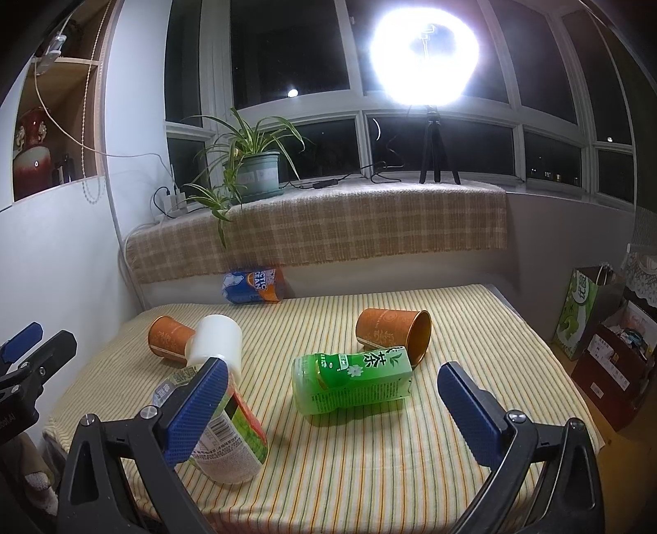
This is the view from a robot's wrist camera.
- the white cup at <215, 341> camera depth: 27.9 centimeters.
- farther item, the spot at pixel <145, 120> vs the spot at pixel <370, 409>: The spot at pixel <145, 120>.
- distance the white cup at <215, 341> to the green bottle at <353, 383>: 17.4 centimeters.
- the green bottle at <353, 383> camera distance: 22.3 centimeters.
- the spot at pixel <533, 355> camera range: 25.4 centimeters.
